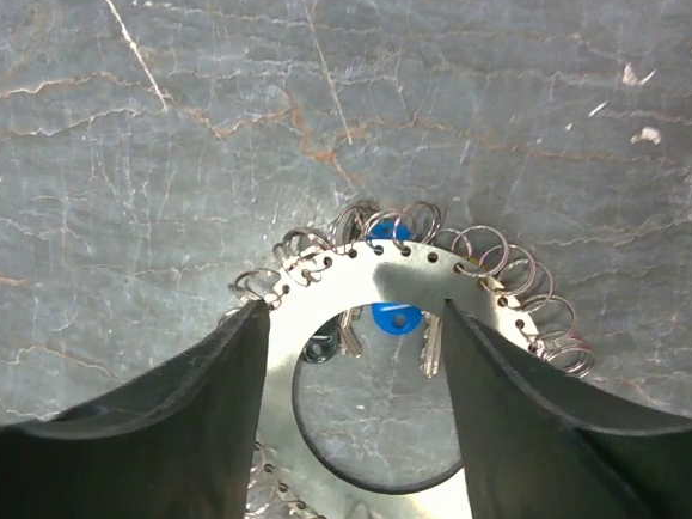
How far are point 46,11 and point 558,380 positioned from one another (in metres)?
0.282

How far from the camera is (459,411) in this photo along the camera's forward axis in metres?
0.128

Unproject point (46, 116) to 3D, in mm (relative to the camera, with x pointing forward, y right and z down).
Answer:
(254, -147, -70)

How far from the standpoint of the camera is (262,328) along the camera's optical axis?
149 mm

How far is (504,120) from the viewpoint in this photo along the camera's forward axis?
212 millimetres

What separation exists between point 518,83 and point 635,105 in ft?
0.155

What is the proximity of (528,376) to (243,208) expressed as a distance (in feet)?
0.565

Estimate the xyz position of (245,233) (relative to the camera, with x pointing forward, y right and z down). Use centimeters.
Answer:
(23.7, -4.6, -1.2)

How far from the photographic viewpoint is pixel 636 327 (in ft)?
0.679

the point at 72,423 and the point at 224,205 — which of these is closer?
the point at 72,423

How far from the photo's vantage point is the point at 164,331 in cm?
24.8

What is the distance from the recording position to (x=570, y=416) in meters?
0.069

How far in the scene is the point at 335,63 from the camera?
22.5 centimetres

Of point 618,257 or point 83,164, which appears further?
point 83,164

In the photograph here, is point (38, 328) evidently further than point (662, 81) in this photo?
Yes

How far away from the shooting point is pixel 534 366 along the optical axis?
96mm

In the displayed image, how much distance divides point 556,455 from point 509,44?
0.621 feet

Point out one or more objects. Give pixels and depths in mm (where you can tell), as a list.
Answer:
- keyring (336, 294)
- blue-headed key (397, 318): 225 mm
